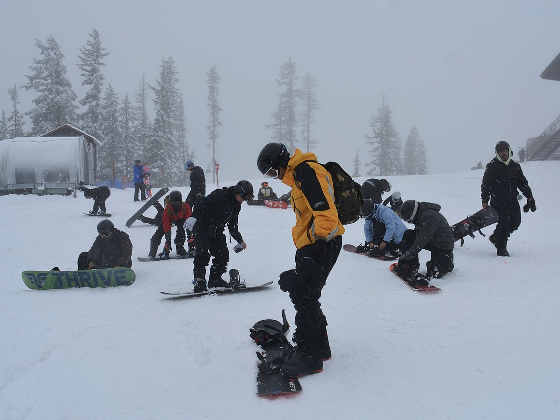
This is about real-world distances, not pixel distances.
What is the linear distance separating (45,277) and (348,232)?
7719mm

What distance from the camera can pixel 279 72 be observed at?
47.9 m

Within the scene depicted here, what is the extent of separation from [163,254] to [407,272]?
545 cm

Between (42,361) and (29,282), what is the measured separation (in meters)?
2.80

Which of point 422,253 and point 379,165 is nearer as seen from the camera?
point 422,253

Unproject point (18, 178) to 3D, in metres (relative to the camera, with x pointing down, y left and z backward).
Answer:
(-1.85, 15.39, -19.43)

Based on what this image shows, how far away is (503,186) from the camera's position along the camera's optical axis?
641 cm

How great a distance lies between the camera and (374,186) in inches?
429

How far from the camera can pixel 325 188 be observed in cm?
270

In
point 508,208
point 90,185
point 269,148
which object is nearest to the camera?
point 269,148

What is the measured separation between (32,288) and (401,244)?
20.2 feet

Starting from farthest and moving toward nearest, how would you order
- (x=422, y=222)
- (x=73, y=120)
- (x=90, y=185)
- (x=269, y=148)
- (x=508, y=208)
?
(x=73, y=120) > (x=90, y=185) > (x=508, y=208) > (x=422, y=222) > (x=269, y=148)

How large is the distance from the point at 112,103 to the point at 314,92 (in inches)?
1075

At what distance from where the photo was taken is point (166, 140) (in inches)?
1478

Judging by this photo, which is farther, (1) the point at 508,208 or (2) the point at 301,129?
(2) the point at 301,129

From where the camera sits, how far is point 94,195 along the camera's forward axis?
42.1 feet

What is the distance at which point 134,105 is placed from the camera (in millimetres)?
54674

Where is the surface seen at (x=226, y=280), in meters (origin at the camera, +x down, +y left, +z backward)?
(1.27, 0.95, -5.91)

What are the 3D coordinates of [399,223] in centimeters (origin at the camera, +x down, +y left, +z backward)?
(29, -254, -704)

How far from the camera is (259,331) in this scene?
3.44 m

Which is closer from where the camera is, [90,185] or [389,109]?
[90,185]

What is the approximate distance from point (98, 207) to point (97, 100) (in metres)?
26.3

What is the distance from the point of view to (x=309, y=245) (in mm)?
2853
